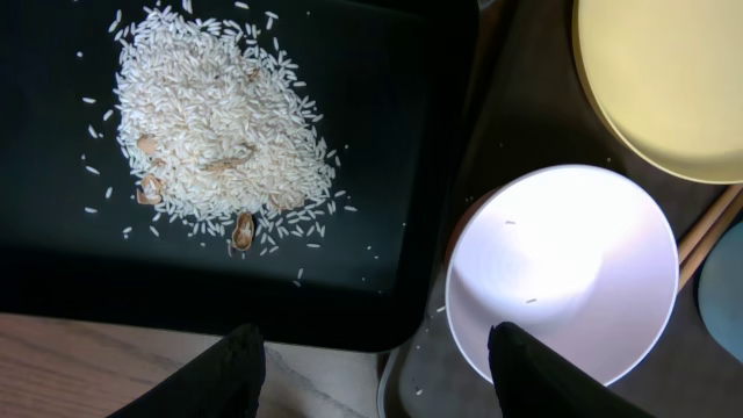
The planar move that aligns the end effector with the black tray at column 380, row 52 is 0.3 cm right and 5.9 cm up.
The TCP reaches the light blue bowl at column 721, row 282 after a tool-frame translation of 21.1 cm right, 6.7 cm down and 11.4 cm forward.
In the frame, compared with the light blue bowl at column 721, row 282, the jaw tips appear lower.
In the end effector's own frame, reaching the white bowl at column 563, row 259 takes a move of 11.6 cm right, 5.6 cm down and 12.2 cm forward.
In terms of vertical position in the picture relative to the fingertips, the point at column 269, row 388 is further down.
